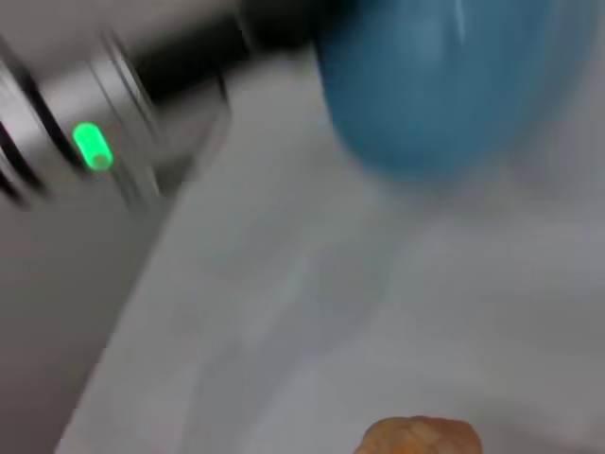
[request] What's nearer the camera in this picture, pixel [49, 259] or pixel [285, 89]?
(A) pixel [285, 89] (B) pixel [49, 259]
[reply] (A) pixel [285, 89]
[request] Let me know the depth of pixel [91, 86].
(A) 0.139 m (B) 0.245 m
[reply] (B) 0.245 m
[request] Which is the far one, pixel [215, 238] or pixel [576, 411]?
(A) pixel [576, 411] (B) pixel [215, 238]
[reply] (B) pixel [215, 238]
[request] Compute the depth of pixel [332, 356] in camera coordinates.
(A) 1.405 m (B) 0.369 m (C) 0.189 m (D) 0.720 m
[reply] (B) 0.369 m
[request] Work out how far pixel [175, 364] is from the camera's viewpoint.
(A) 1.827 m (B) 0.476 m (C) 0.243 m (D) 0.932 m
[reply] (B) 0.476 m
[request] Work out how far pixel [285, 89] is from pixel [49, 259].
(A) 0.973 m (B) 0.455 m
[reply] (B) 0.455 m
